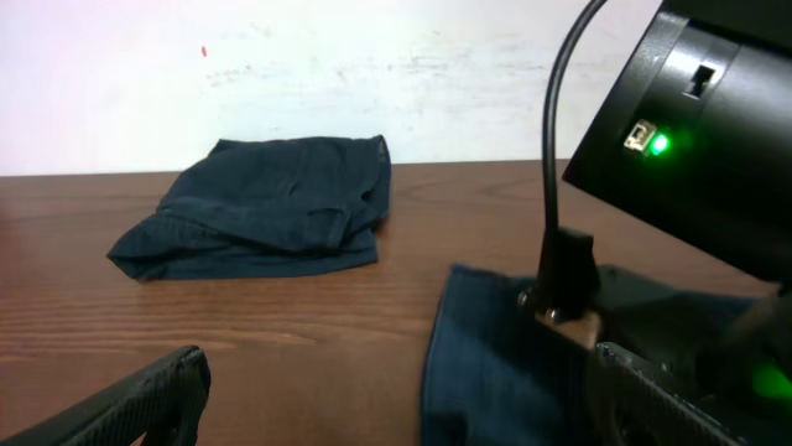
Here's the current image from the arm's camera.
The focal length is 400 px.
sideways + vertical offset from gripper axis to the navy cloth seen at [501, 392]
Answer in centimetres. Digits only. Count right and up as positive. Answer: [7.0, -14.8]
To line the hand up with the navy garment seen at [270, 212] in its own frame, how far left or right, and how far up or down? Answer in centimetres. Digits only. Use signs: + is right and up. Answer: [-12.1, -8.5]
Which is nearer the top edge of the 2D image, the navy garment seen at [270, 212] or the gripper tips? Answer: the navy garment seen at [270, 212]
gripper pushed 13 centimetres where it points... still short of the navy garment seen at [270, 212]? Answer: yes
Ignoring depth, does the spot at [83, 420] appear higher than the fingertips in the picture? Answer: no
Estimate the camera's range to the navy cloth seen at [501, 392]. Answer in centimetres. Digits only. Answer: 27.0
